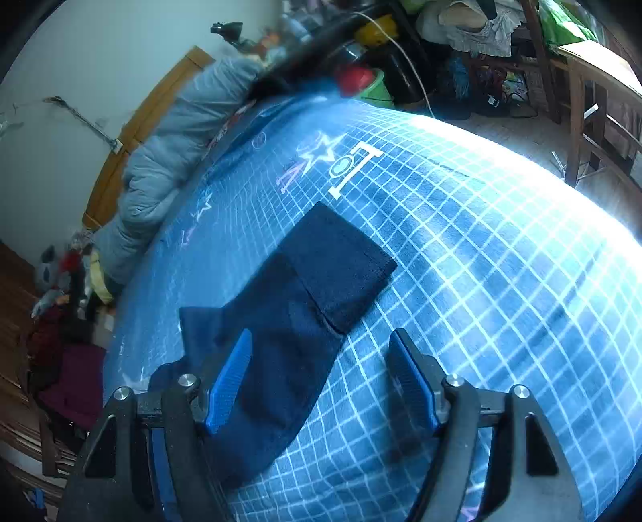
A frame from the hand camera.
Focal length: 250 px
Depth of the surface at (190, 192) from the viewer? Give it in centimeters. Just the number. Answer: 64.4
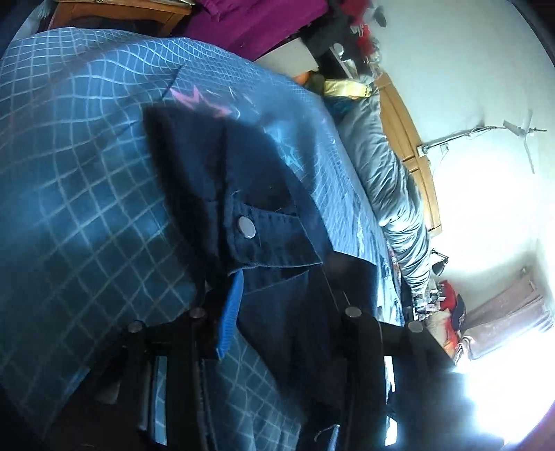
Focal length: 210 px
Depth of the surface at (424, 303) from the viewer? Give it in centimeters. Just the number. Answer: 143.6
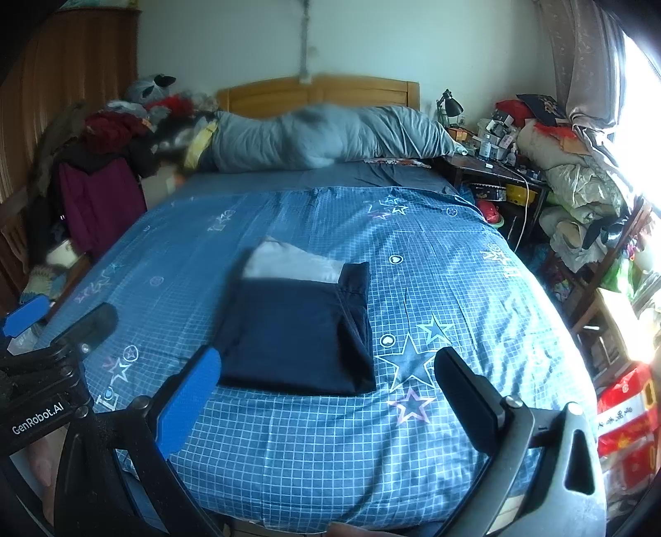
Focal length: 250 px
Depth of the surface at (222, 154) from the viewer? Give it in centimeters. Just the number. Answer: 121.5
